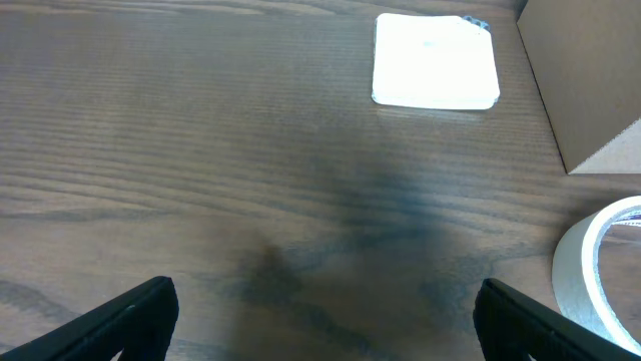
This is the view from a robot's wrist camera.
Should someone push the pale tape roll leftward, as the camera sees it, to bring it within the gripper's reach?
Options: no | yes
yes
If the left and right halves of the photo were swapped, would the box at (579,33) end up in the right half?
Options: yes | no
no
